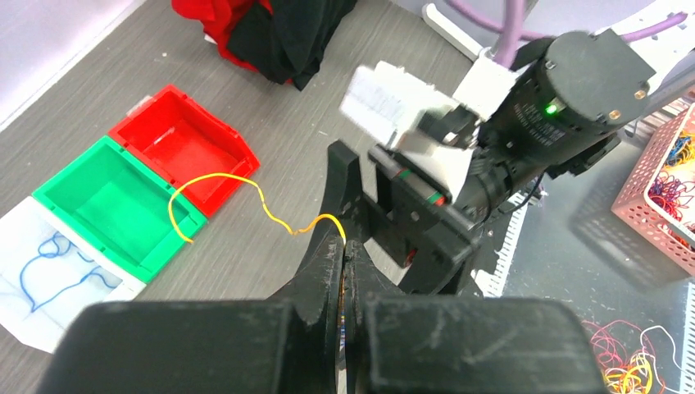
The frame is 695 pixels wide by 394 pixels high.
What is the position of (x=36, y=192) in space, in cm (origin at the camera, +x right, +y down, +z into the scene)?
(-40.9, -0.9, 46.1)

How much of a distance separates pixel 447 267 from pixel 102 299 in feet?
1.725

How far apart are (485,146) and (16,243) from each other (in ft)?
1.981

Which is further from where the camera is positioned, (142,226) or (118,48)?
(118,48)

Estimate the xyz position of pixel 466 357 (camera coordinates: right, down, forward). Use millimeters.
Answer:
(11, 14, 31)

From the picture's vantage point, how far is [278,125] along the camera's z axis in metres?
0.642

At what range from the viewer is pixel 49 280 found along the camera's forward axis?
498 mm

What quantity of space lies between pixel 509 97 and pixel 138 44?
699mm

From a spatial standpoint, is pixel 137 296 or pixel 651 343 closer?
pixel 137 296

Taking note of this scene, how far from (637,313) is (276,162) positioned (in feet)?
2.278

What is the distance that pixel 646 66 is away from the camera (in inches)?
7.13

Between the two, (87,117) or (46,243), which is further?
(87,117)

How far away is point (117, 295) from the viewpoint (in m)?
0.470

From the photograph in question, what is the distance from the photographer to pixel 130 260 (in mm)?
485

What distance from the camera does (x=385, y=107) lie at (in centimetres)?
15.4

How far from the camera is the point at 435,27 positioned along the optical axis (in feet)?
2.546

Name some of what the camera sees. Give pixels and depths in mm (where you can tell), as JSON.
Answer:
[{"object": "thin yellow cable", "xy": [261, 196]}, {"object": "green bin", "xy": [115, 206], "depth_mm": 547}]

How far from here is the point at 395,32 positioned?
764 millimetres
